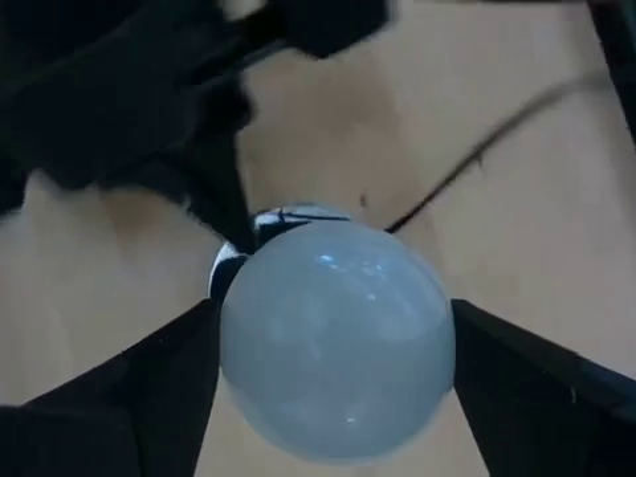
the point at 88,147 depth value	11.8 cm
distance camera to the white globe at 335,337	10.0 cm
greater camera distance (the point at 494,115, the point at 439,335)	the point at 494,115
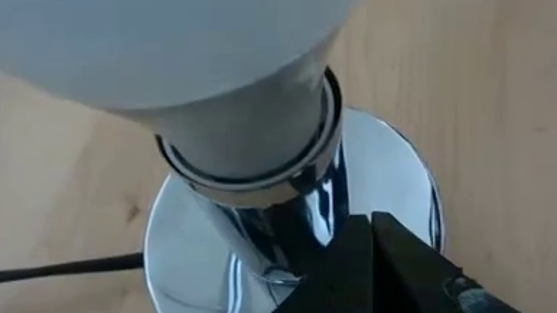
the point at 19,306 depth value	17.3 cm
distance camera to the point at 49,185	19.9 cm
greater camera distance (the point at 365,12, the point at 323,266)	the point at 365,12
